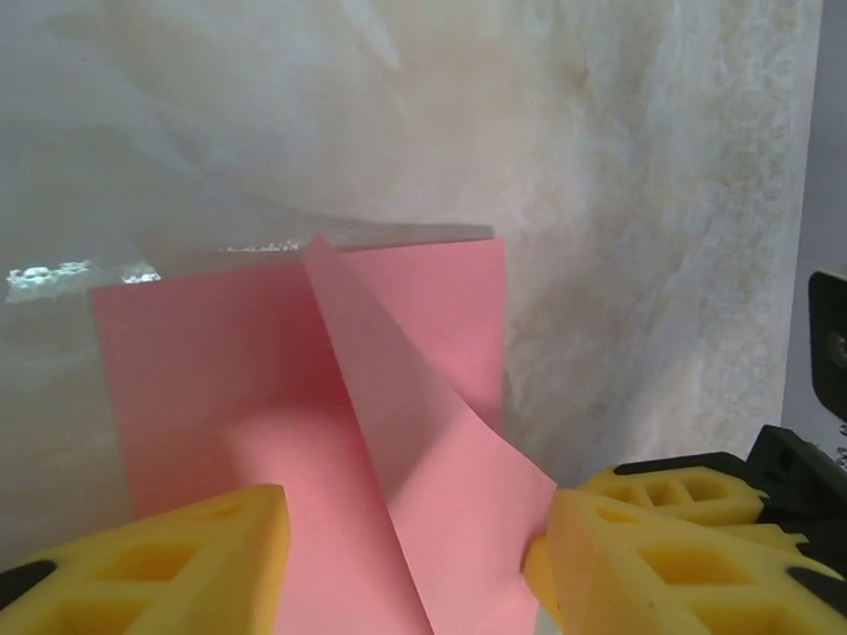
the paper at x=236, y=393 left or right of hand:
left
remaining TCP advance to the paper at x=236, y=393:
0.01 m
